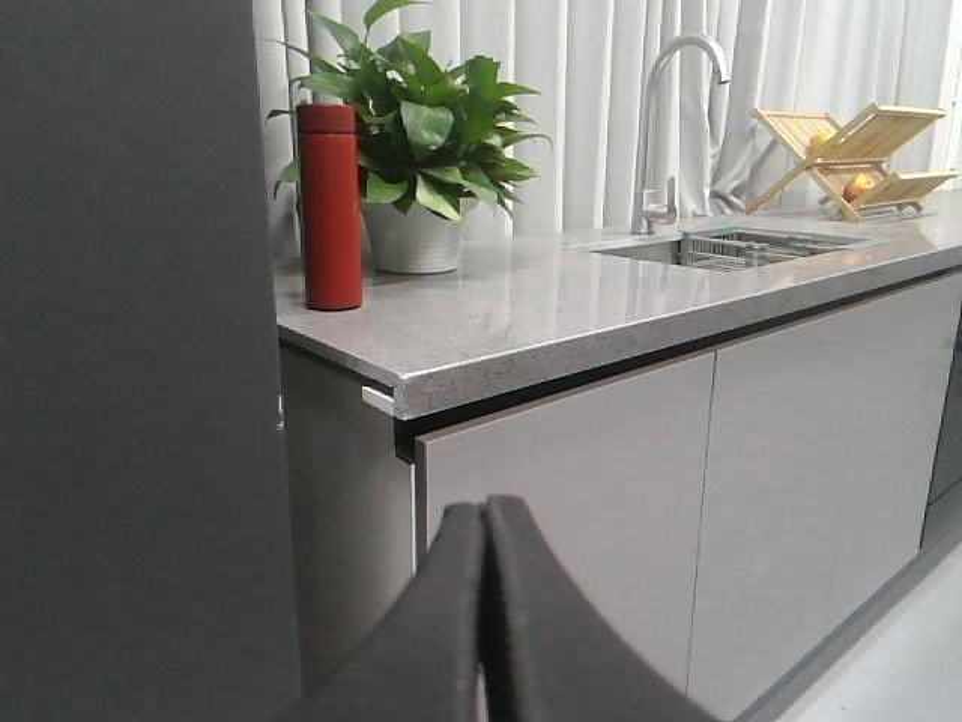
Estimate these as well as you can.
Keeping the camera still, which direction would the red bottle at column 325, row 127 have to move to be centred left-to-right in the image? Answer left or right.
Answer: right
For the plant at column 436, row 131 to end up at the tap at column 653, row 214, does it shift right or left?
Answer: right
Is the red bottle at column 325, row 127 thinner than 100 mm in width? (Y/N)
Answer: Y
Camera-relative depth: does the tap at column 653, row 214 move closer or farther to get to the red bottle at column 325, row 127?
Answer: closer
To get the tap at column 653, row 214 over to the plant at column 436, row 131, would it have to move closer to the camera or farther from the camera?
Answer: closer
